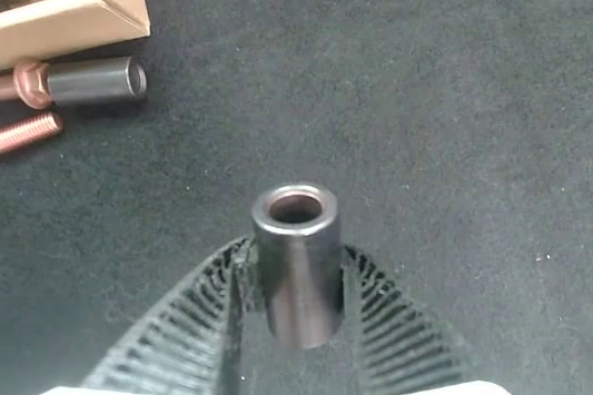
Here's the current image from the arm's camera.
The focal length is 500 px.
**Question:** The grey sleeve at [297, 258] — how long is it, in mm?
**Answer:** around 40 mm

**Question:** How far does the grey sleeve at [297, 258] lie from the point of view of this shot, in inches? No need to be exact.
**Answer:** around 4 in

